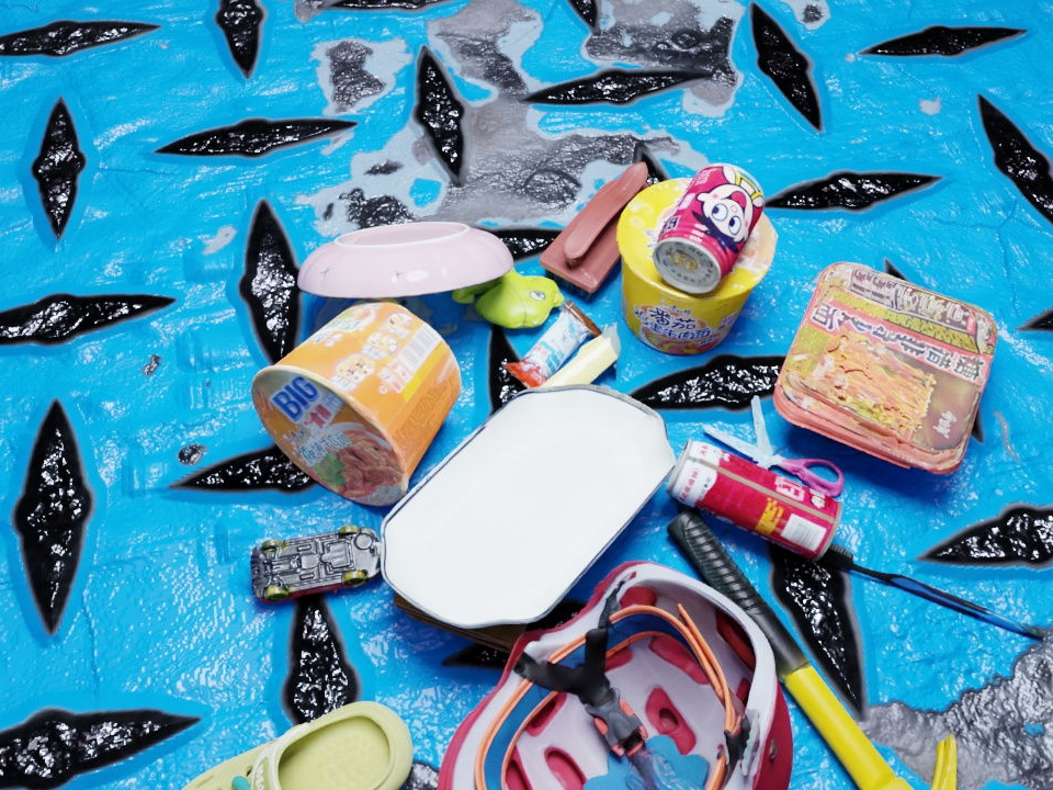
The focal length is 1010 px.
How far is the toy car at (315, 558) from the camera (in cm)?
80.6
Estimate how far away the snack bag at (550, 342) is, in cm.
92.5
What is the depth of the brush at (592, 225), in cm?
97.6
